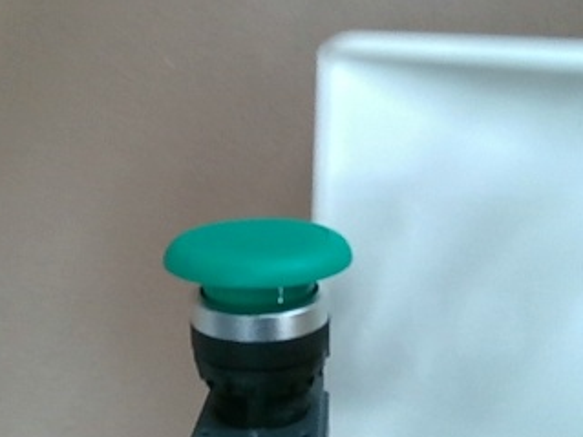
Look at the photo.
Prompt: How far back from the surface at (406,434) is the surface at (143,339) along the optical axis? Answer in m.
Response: 0.08 meters

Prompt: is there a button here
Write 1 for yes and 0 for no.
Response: 1

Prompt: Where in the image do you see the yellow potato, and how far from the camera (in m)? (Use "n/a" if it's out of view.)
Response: n/a

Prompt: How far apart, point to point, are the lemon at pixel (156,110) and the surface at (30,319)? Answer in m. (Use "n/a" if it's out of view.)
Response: n/a

